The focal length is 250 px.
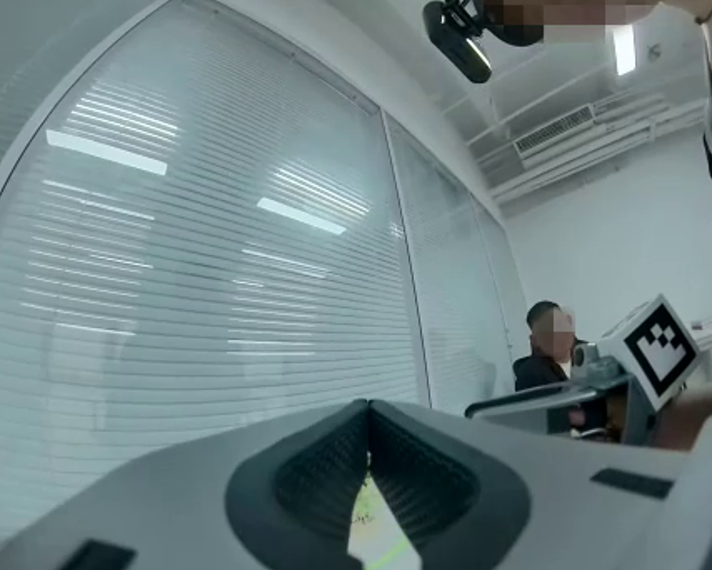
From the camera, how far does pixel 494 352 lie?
132.0 centimetres

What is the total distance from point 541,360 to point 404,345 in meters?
0.730

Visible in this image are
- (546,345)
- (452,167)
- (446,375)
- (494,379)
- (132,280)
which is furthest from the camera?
(452,167)

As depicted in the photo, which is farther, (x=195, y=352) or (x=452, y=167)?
(x=452, y=167)

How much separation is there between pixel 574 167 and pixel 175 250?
328.3 cm

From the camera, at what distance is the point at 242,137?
564 mm

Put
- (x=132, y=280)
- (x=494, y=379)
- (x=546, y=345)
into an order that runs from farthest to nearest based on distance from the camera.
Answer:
1. (x=494, y=379)
2. (x=546, y=345)
3. (x=132, y=280)

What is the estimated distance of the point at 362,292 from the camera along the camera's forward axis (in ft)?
2.377

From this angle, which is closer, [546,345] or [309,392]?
[309,392]

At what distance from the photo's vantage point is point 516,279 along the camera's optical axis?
7.695 ft

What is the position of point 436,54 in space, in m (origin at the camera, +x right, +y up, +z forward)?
(0.666, 1.942, 1.588)

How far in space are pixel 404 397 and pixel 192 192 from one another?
2.523 ft

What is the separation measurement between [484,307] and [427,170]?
885 mm

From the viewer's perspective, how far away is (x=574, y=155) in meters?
1.879

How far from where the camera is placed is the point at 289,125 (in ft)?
2.280

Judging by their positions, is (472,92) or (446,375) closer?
(446,375)

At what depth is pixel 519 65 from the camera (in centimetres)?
160.4

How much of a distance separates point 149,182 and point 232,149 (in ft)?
0.741

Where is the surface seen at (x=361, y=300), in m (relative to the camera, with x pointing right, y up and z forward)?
(0.014, -0.045, 0.709)

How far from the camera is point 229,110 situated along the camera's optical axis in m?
0.551

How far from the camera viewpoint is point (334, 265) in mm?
675

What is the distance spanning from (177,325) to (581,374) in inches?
21.44

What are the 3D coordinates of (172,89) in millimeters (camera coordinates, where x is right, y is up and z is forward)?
(-456, 476, 438)
